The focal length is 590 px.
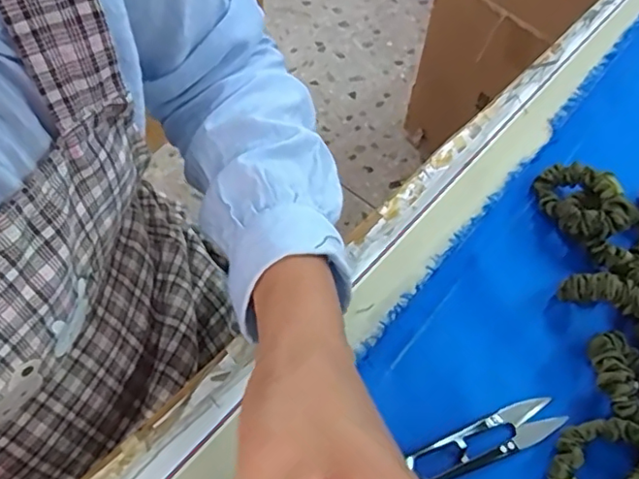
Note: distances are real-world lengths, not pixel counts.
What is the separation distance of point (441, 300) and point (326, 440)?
0.575ft

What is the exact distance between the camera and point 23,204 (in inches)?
9.34

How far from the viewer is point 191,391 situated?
0.328m

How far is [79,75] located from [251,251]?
0.352ft

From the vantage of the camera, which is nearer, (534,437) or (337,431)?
(337,431)

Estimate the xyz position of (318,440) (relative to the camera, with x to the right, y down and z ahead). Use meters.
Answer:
(0.000, 0.072, 0.210)

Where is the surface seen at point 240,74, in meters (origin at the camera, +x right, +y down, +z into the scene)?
(-0.046, -0.096, 0.343)

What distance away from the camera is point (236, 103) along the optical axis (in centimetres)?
33.2

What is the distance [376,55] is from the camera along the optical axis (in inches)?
60.54

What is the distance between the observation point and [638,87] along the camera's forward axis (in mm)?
494

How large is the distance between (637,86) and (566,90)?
0.065 m

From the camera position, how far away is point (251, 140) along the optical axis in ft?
1.066

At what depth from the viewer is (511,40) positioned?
40.45 inches

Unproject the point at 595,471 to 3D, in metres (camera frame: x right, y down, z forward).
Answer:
(0.150, 0.126, 0.321)

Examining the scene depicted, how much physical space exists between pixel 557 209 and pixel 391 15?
140.4cm

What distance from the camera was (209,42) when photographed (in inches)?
12.80

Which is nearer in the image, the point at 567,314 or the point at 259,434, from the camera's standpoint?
the point at 259,434

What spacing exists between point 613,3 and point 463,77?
62.0 centimetres

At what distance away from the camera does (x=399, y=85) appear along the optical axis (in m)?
1.515

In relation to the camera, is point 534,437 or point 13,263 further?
point 534,437

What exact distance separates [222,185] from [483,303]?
0.178m

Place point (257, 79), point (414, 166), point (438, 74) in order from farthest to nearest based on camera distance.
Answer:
point (414, 166) > point (438, 74) > point (257, 79)

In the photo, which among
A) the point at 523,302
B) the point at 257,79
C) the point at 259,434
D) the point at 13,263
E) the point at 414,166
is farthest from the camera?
the point at 414,166
